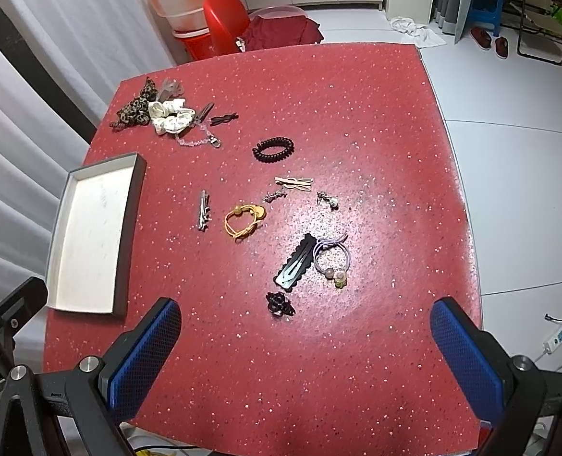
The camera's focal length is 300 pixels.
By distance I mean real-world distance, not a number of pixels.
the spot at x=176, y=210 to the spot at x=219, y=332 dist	206 mm
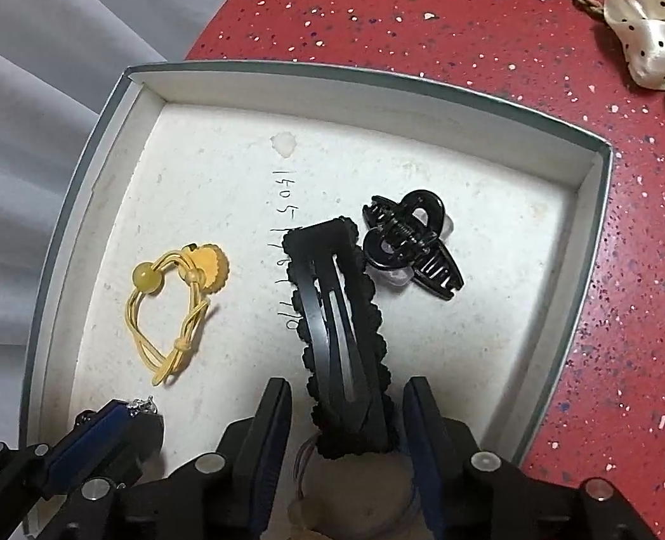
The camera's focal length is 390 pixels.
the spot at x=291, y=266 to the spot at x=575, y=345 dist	101 mm
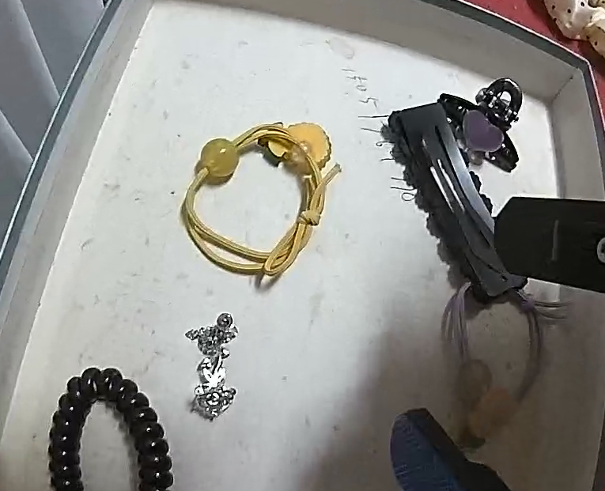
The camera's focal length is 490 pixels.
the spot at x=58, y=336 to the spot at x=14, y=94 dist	315 mm
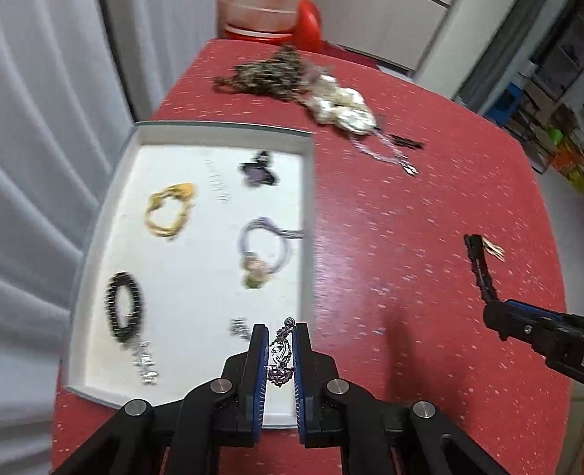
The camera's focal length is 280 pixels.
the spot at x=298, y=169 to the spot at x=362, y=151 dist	97 mm
